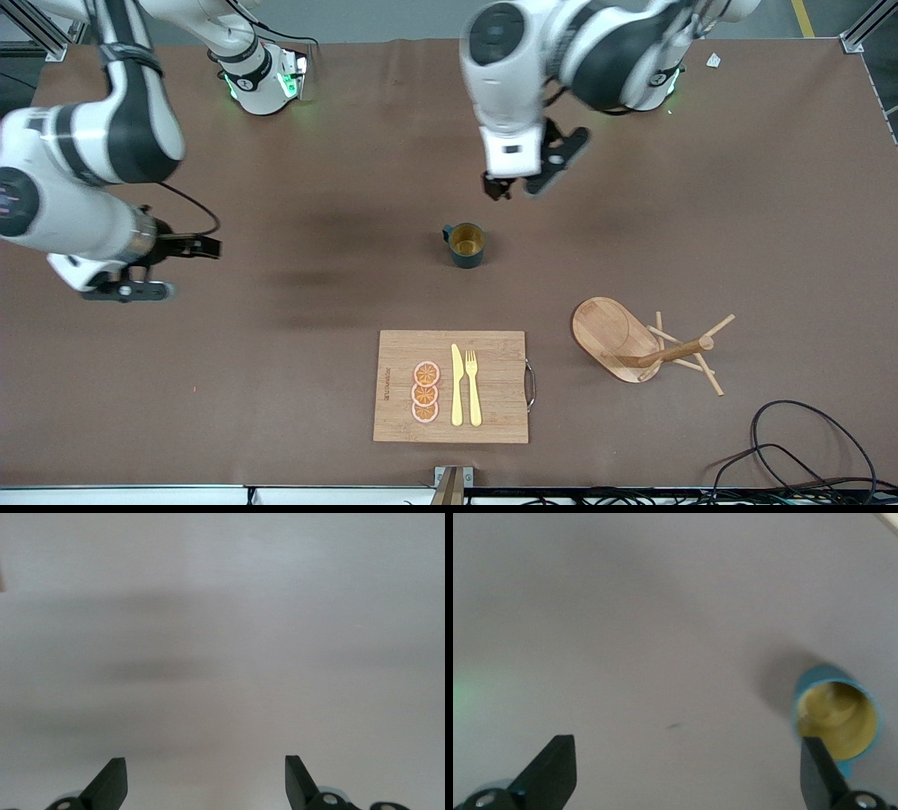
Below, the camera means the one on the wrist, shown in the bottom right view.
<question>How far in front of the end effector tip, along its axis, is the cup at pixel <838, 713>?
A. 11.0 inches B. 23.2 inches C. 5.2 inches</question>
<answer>A.</answer>
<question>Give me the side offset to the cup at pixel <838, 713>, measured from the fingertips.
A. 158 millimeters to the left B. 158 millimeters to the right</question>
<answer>B.</answer>
